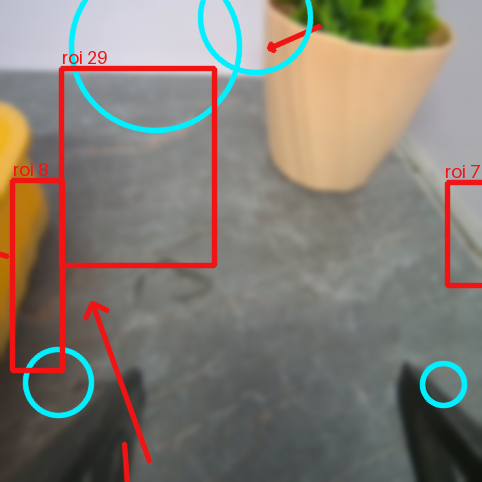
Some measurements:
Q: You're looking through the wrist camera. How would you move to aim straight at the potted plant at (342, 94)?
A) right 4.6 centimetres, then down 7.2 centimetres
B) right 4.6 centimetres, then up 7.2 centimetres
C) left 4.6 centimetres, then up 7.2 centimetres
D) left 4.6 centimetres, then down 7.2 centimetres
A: B) right 4.6 centimetres, then up 7.2 centimetres
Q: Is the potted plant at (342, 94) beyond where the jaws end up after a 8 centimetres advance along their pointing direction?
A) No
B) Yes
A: B) Yes
